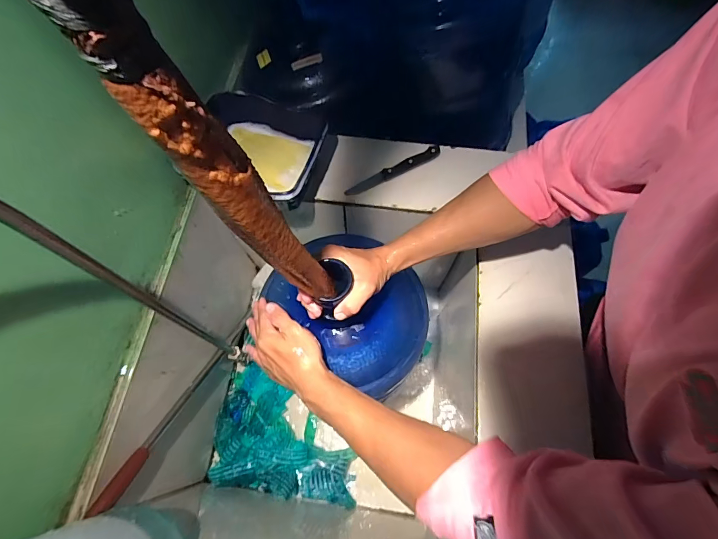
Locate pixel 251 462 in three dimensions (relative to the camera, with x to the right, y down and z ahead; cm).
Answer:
(-22.4, 40.3, 76.8)

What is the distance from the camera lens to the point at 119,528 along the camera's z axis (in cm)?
35.8

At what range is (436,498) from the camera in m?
0.304

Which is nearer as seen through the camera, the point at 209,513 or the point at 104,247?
the point at 104,247

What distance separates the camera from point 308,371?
0.431 m

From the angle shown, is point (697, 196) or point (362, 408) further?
point (362, 408)

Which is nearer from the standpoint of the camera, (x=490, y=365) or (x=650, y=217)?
(x=650, y=217)

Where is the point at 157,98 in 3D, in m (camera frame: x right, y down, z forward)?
(-0.082, -0.069, 0.150)

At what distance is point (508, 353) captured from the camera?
52.2cm

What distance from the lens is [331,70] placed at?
680 millimetres

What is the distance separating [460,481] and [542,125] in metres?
1.294

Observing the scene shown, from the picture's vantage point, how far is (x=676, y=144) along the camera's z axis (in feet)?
0.935

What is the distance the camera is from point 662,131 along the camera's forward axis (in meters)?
0.288

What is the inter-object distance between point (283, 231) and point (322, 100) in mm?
484

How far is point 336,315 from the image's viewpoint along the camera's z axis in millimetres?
439

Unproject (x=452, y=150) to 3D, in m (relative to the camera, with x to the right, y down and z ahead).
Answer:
(0.163, -0.209, 0.645)

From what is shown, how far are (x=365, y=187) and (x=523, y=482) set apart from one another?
474 millimetres

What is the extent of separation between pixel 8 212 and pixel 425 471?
0.372 metres

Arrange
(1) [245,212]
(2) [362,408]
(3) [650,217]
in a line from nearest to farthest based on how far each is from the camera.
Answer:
(1) [245,212] < (3) [650,217] < (2) [362,408]

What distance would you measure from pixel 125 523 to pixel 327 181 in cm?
51.2

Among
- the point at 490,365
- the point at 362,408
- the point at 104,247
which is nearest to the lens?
the point at 362,408

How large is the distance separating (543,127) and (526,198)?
3.383 ft

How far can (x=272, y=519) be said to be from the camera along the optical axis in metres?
0.716
